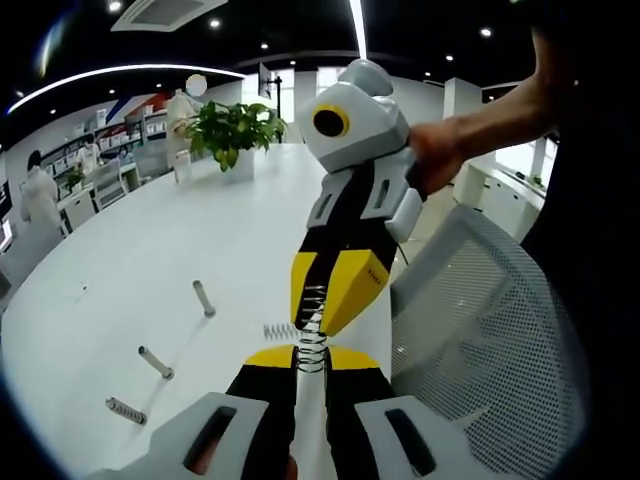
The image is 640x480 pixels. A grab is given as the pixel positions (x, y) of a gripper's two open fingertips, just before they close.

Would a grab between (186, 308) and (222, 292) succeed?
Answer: Yes

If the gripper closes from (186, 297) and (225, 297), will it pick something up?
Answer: Yes

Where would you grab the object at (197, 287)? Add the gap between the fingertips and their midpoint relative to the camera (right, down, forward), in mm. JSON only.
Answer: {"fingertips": [[197, 310], [210, 291]], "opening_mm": 35, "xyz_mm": [-143, 67, 242]}

